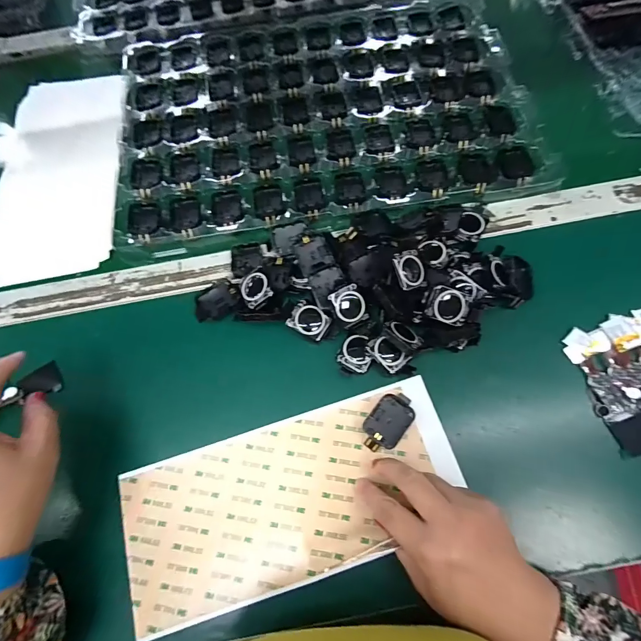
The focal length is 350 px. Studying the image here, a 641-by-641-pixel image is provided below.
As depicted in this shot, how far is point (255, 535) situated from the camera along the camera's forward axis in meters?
0.276

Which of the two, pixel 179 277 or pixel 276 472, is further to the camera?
pixel 179 277

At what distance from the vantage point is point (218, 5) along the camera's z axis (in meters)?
0.523

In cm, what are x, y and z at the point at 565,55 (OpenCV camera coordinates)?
(31.5, -33.9, 45.6)

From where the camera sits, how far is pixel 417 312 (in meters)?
0.321

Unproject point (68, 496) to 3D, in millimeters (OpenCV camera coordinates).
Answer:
(-225, 158, 308)

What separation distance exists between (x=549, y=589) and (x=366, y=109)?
1.621 feet

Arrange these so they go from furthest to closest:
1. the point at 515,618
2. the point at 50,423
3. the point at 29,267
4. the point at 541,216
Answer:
1. the point at 29,267
2. the point at 541,216
3. the point at 50,423
4. the point at 515,618

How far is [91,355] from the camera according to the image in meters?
0.349

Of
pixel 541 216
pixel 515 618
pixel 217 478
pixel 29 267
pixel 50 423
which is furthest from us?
pixel 29 267

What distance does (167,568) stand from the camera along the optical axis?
271mm

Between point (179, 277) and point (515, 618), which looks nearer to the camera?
point (515, 618)

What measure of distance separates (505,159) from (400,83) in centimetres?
16.8

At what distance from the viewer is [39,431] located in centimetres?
25.2

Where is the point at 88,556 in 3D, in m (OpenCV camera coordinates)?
(-0.192, 0.197, 0.283)

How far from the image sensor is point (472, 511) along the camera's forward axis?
22.7 cm

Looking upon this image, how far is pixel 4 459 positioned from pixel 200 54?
1.713 feet

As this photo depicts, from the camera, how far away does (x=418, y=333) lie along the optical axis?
321 millimetres

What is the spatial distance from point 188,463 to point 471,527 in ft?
0.755

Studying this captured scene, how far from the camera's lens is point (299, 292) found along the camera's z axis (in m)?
0.344

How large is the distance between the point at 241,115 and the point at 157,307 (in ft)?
0.881

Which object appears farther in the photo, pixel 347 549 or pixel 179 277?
pixel 179 277

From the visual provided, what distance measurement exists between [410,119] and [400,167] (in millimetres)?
80
